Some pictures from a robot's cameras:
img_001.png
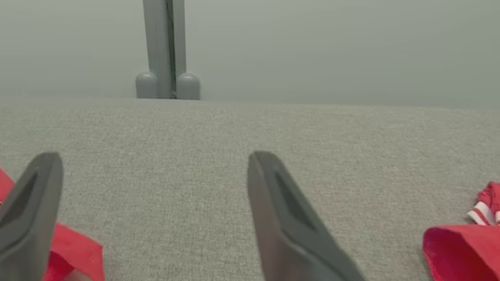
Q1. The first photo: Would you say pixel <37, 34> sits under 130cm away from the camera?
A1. Yes

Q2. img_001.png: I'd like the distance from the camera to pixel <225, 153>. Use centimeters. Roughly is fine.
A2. 38cm

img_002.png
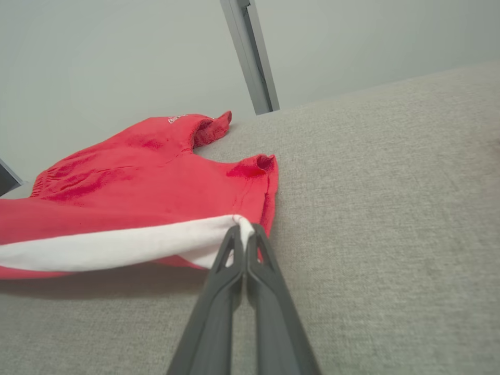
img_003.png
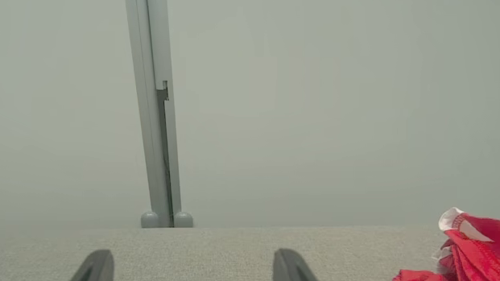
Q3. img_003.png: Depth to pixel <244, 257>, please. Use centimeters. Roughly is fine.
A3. 41cm

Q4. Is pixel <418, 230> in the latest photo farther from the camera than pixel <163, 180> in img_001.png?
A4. Yes

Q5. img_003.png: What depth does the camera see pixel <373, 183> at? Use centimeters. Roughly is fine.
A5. 82cm

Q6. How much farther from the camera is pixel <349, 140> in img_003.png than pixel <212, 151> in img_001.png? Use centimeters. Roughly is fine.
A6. 42cm

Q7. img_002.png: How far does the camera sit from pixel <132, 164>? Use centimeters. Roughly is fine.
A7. 26cm

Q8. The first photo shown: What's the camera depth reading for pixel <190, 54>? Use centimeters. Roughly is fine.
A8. 76cm

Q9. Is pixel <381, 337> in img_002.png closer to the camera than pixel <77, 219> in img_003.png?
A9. Yes

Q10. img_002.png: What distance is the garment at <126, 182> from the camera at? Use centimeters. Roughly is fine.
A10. 23cm

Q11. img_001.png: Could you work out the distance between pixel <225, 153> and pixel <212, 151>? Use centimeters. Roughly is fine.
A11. 1cm

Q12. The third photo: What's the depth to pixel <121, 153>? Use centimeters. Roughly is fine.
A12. 78cm

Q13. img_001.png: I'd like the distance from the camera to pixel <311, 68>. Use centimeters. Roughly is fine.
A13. 77cm

